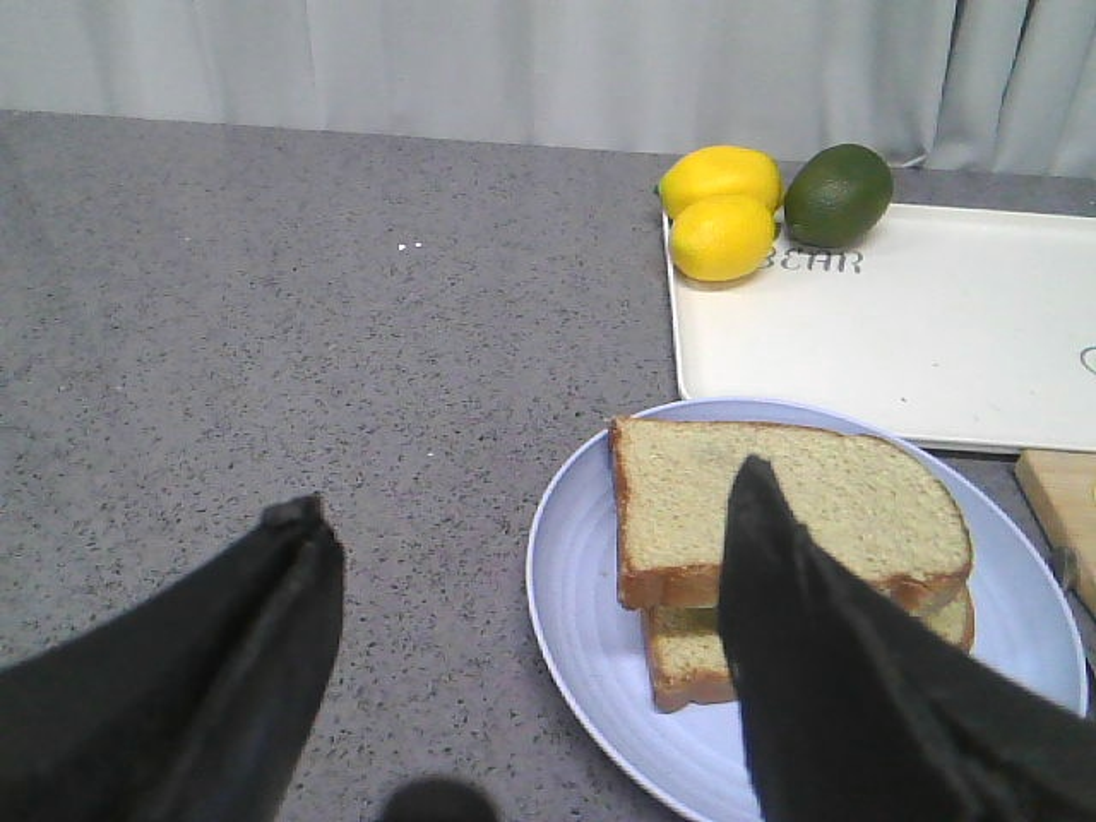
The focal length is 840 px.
Does a rightward nudge carry the lemon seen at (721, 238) away from the centre or toward the centre of the image?
away from the centre
Should the camera pan right to bring the lemon to the centre of the shot?
yes
